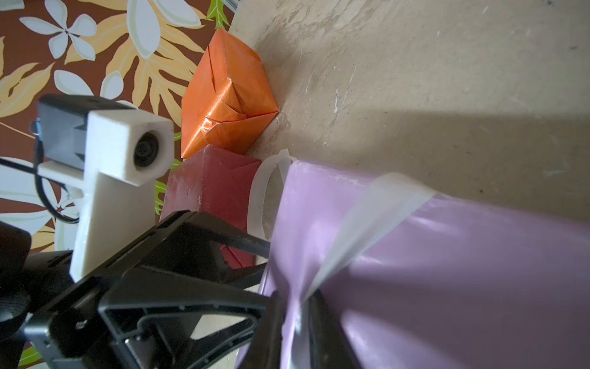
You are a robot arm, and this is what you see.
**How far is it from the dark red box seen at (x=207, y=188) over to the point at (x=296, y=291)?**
15.7 cm

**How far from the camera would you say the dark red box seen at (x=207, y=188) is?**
21.8 cm

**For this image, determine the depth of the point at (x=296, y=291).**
9.8 cm

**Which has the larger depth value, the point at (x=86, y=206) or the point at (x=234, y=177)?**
The point at (x=234, y=177)

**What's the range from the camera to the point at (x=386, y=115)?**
17.5 cm

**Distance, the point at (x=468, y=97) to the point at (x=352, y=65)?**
11.0 cm

